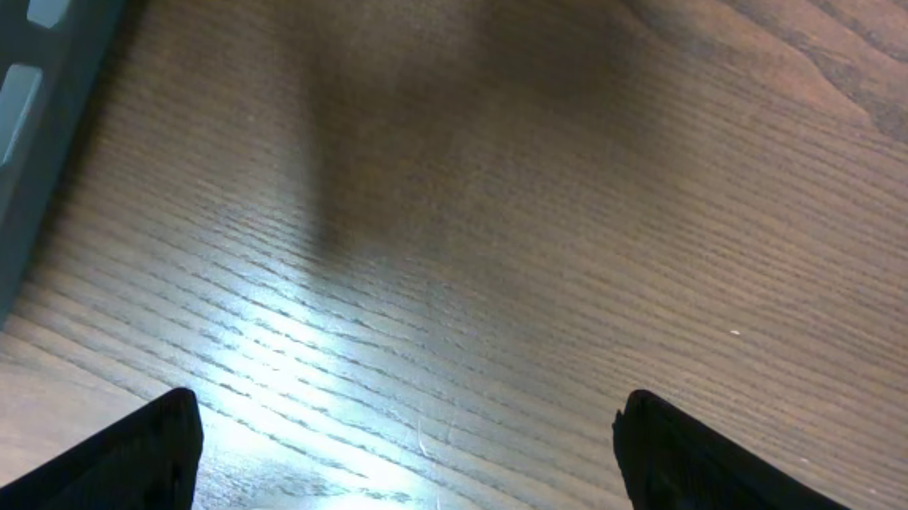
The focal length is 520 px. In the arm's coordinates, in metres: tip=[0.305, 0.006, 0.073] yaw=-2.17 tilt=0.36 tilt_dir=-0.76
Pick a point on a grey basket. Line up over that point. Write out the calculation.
Grey basket: pixel (5, 13)
Where the gripper would land: (386, 310)
Offset right in the image ≈ -0.086 m
Offset up in the image ≈ 0.080 m
Image right, in the arm's axes = (cos(yaw), sin(yaw)) = (cos(-2.17), sin(-2.17)) = (-0.564, -0.826)
Image up, in the arm's axes = (-sin(yaw), cos(yaw)) = (0.826, -0.564)
Move = offset right × image right + offset up × image up = -0.086 × (-0.564, -0.826) + 0.080 × (0.826, -0.564) = (0.115, 0.026) m
Goal = tip + move = (0.305, 0.006) + (0.115, 0.026) = (0.420, 0.032) m
Distance to move = √(0.115² + 0.026²) = 0.118 m
Lined up before the move (within 0.02 m)? 0.118 ≥ 0.02, so no
